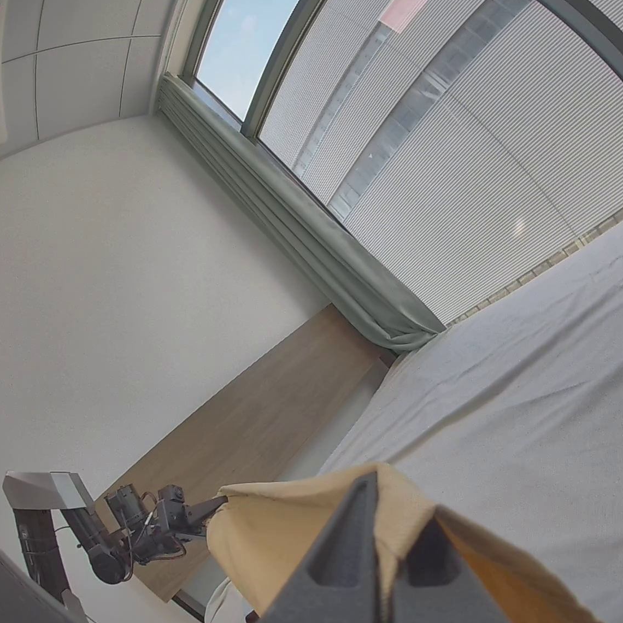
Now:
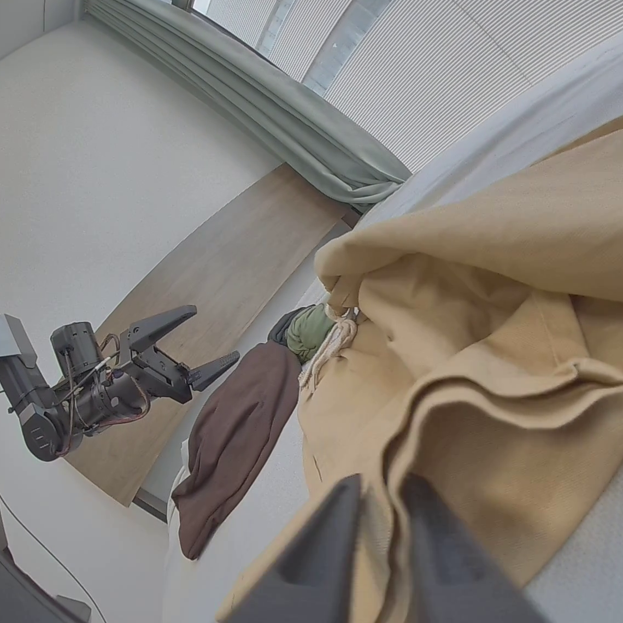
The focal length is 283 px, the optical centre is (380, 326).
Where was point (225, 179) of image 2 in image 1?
[280, 314]
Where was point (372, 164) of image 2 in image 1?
[409, 316]
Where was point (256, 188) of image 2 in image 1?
[307, 327]
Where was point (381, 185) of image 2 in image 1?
[416, 334]
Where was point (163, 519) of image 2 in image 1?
[200, 619]
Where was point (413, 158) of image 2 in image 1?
[445, 307]
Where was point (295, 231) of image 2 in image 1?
[339, 371]
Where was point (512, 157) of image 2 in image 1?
[531, 409]
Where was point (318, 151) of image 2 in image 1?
[363, 300]
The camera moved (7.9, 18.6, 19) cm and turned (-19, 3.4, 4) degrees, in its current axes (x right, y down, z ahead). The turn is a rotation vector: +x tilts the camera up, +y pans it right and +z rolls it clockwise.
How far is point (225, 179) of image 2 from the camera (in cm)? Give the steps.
In image 1: (280, 314)
Lens distortion: too large to triangulate
Estimated depth ≈ 105.3 cm
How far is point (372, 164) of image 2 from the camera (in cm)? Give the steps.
In image 1: (409, 316)
Lens distortion: too large to triangulate
Estimated depth ≈ 111.3 cm
